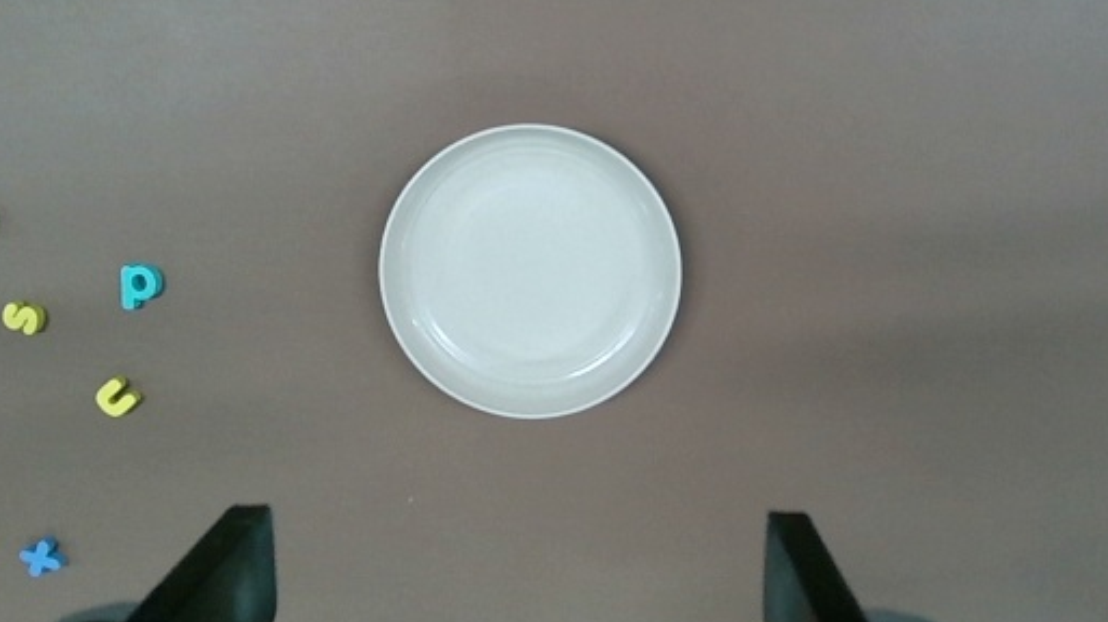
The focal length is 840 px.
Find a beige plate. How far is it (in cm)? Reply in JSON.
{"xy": [528, 271], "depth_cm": 56.9}
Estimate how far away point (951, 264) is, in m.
0.568
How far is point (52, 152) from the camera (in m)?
0.566
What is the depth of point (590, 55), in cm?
54.9
